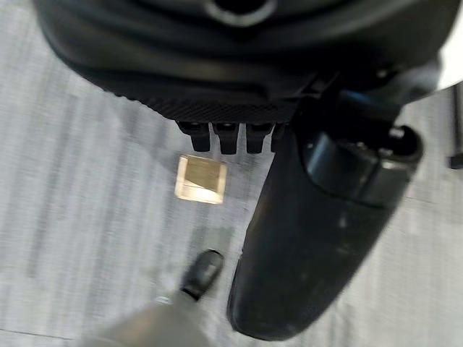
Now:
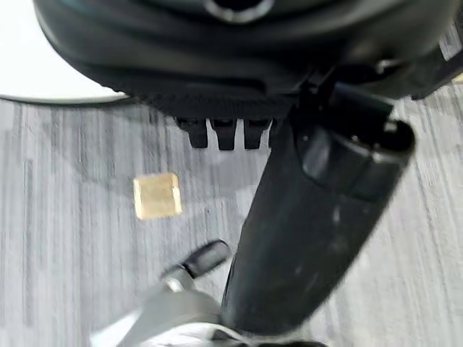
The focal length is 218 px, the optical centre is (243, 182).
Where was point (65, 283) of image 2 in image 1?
[83, 239]
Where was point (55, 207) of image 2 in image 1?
[92, 158]
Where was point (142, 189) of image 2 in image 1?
[188, 169]
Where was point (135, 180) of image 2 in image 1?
[183, 157]
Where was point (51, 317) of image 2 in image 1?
[58, 270]
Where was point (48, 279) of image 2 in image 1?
[65, 230]
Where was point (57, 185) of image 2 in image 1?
[100, 136]
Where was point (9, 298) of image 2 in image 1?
[14, 239]
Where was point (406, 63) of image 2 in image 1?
on the gripper
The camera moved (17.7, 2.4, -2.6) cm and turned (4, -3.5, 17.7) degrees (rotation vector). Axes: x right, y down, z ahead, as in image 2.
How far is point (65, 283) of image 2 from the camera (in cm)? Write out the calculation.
In image 1: (83, 239)
Lens distortion: small
With the camera's turn undone = (83, 239) rotated by (-4, 3.5, -17.7) degrees = (125, 297)
Parallax in x = 125 - 65 = 60 px
Pixels from centre = 125 - 243 = -118 px
Depth = (focal length * move right - pixels from centre * move ahead) / parallax = (218 * 17.7 - (-118) * (-2.6)) / 60 = (3858.6 - 306.8) / 60 = 3551.8 / 60 = 59.2 cm
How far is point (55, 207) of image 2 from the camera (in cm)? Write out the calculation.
In image 1: (92, 158)
Lens distortion: small
With the camera's turn undone = (92, 158) rotated by (-4, 3.5, -17.7) degrees = (113, 217)
Parallax in x = 113 - 55 = 58 px
Pixels from centre = 113 - 243 = -130 px
Depth = (focal length * move right - pixels from centre * move ahead) / parallax = (218 * 17.7 - (-130) * (-2.6)) / 58 = (3858.6 - 338) / 58 = 3520.6 / 58 = 60.7 cm
